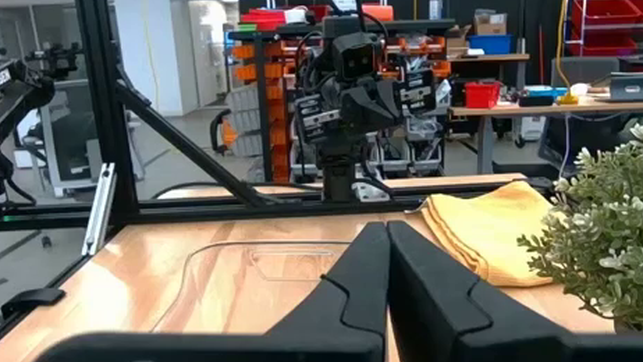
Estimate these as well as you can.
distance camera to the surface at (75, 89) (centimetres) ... 263.2
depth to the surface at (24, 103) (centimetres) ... 77.4
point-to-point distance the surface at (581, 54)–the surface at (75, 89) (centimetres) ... 366.7
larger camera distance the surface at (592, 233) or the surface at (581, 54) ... surface at (581, 54)
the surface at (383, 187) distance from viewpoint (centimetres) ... 74.6
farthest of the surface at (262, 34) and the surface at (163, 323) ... surface at (262, 34)
